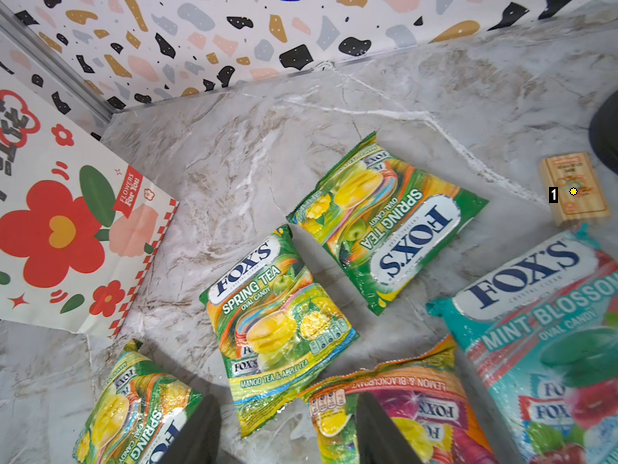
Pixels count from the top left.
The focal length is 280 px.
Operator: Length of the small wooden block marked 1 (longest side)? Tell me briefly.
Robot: Around 59mm long.
